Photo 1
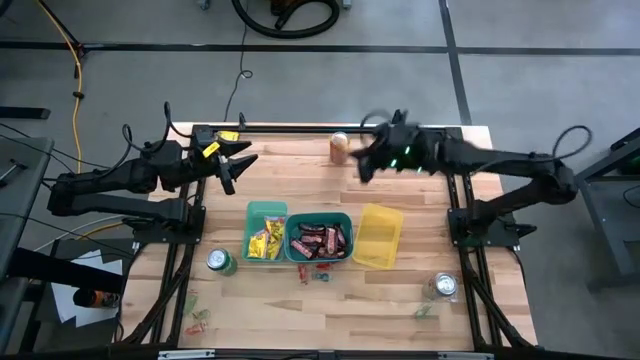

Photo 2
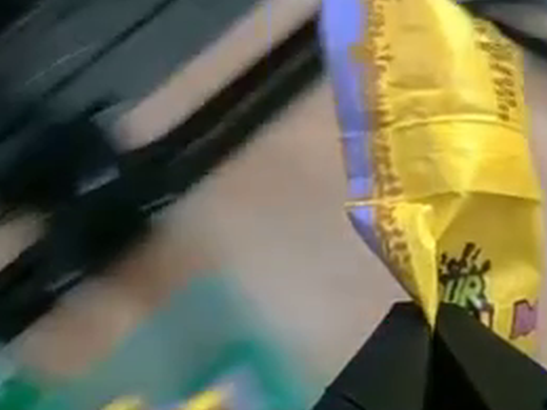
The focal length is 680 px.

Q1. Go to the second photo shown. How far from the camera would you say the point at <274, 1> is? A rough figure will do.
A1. Close to 80 centimeters.

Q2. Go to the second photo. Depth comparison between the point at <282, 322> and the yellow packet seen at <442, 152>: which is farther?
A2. That's the point at <282, 322>.

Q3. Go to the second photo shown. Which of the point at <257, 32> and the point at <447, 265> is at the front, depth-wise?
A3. That's the point at <447, 265>.

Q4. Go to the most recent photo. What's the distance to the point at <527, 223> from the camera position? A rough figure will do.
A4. Depth: 11 centimeters.

